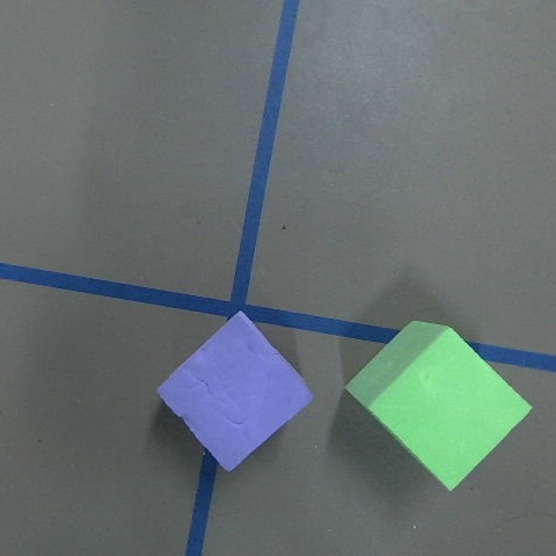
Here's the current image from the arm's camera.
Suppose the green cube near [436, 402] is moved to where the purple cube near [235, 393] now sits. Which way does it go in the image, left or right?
left
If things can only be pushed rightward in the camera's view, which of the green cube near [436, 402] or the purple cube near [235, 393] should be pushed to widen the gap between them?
the green cube
